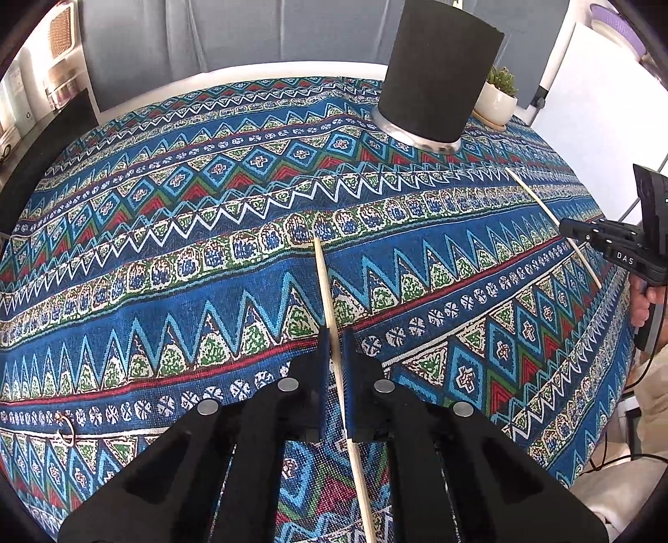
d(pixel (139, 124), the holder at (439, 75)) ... 36.0 centimetres
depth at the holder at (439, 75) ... 17.3 centimetres
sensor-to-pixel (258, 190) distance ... 17.8 centimetres
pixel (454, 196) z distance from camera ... 20.4 centimetres
